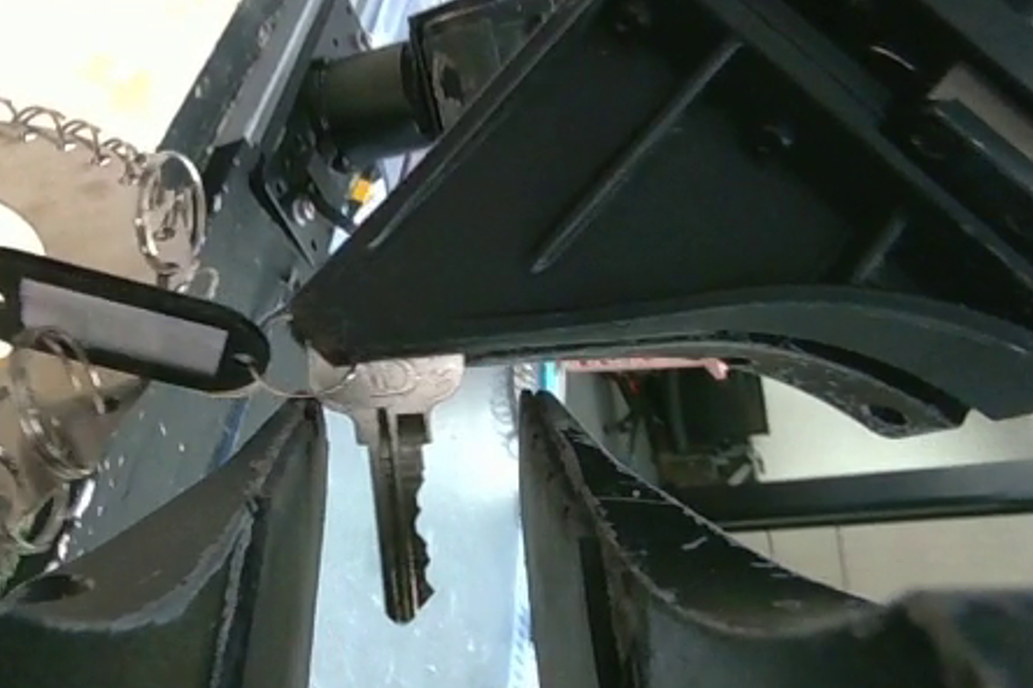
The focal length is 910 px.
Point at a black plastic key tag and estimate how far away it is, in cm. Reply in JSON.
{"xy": [140, 328], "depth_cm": 13.2}
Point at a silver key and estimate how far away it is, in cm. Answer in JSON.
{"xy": [389, 398], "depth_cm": 14.2}
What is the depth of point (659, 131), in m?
0.14
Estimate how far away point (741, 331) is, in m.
0.15
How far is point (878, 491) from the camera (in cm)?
346.4
